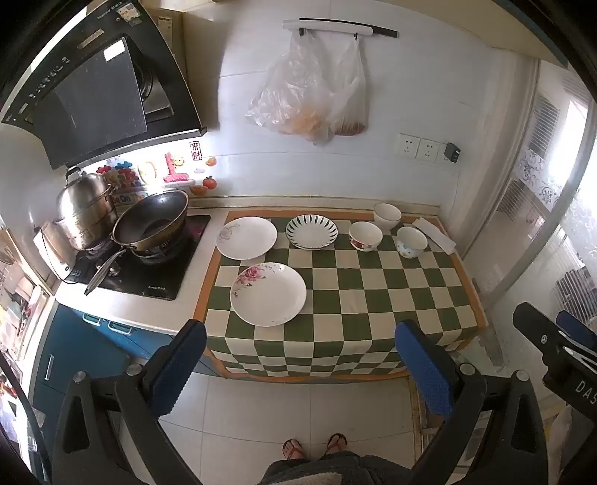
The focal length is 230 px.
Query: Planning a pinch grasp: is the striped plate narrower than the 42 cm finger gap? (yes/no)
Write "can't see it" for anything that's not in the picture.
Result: Yes
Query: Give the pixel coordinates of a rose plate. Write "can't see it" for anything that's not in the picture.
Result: (x=268, y=294)
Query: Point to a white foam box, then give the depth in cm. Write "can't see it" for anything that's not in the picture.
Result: can't see it
